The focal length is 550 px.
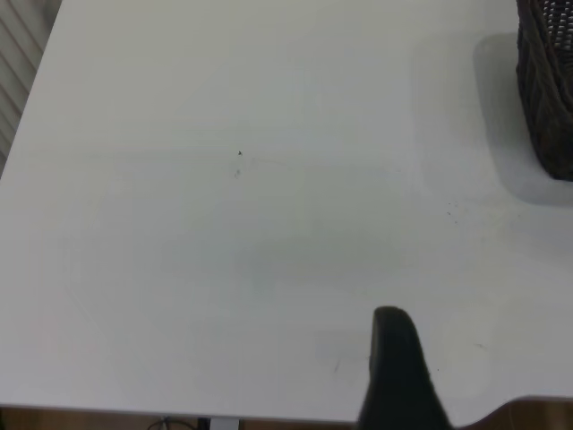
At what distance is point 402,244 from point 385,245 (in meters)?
0.014

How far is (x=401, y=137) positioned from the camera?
0.513m

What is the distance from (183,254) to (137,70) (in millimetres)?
212

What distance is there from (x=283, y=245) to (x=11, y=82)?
0.405 m

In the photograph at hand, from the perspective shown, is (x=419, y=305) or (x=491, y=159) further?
(x=491, y=159)

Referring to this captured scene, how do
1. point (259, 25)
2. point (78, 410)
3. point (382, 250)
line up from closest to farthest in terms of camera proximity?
1. point (78, 410)
2. point (382, 250)
3. point (259, 25)

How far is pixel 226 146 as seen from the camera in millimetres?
511

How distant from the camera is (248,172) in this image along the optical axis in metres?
0.497

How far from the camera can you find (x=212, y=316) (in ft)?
1.430

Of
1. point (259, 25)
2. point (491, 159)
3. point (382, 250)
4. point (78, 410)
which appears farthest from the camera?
point (259, 25)

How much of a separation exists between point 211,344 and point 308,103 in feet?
0.815

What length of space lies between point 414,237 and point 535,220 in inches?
4.16

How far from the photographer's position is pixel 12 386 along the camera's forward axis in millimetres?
414

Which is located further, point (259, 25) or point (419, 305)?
point (259, 25)

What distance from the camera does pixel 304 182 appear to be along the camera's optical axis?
49.2 centimetres

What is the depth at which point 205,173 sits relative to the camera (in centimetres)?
49.7

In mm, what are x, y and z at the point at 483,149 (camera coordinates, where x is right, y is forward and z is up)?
(175, 507, 66)

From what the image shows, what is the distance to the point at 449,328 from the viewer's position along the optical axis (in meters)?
0.428

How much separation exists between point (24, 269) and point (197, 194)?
153 millimetres

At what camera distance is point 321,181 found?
0.492 meters

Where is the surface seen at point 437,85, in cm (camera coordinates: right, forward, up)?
(14.2, 54.1, 13.4)

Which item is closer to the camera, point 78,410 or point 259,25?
point 78,410

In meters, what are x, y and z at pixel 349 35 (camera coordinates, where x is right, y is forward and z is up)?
(0.059, 0.572, 0.193)
